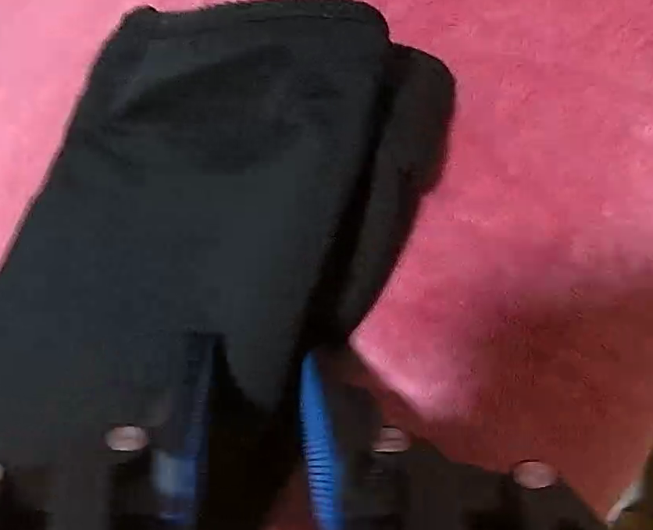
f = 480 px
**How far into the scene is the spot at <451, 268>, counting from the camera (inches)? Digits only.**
4.8

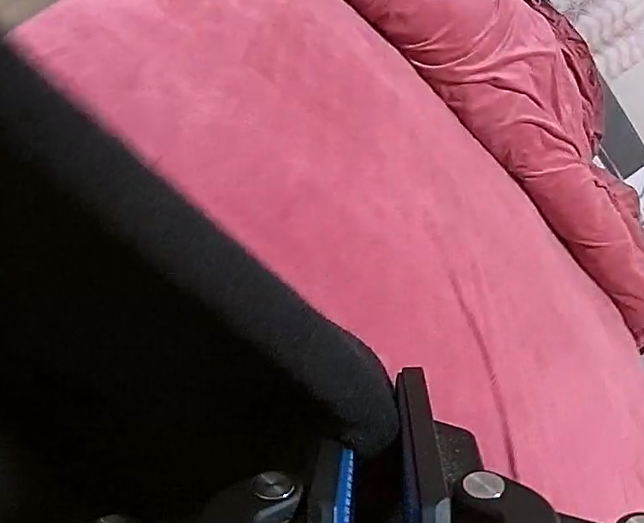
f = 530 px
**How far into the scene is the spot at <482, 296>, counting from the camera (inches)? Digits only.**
23.4

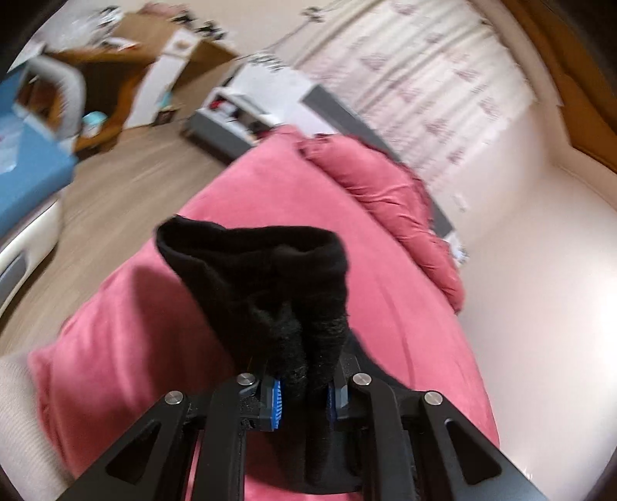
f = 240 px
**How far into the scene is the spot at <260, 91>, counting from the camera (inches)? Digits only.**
55.6

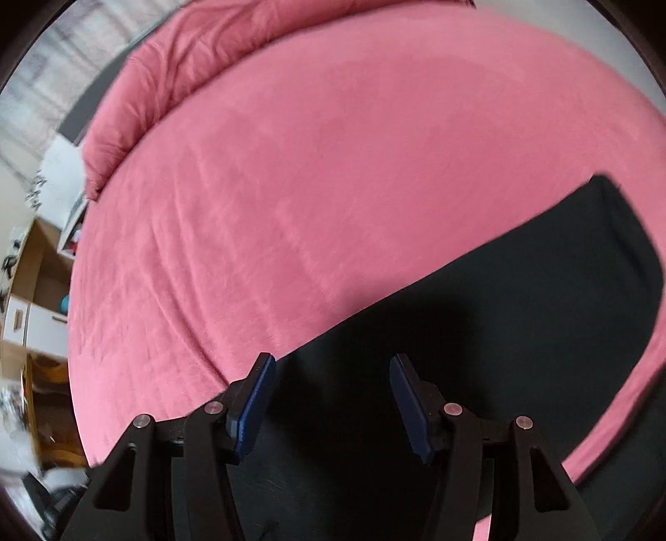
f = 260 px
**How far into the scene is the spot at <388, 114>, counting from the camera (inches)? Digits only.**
9.8

